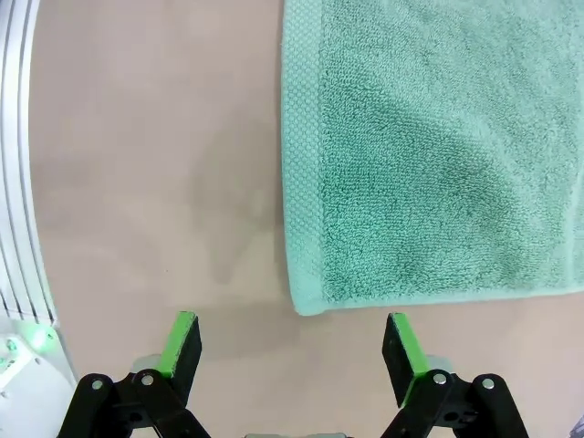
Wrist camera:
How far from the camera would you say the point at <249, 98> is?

137 mm

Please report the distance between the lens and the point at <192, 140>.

141 mm

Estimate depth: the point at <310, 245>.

158 mm

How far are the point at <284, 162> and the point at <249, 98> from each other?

33 mm

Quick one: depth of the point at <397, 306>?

175 mm

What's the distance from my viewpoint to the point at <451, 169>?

150 mm

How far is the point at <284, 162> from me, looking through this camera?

146 mm

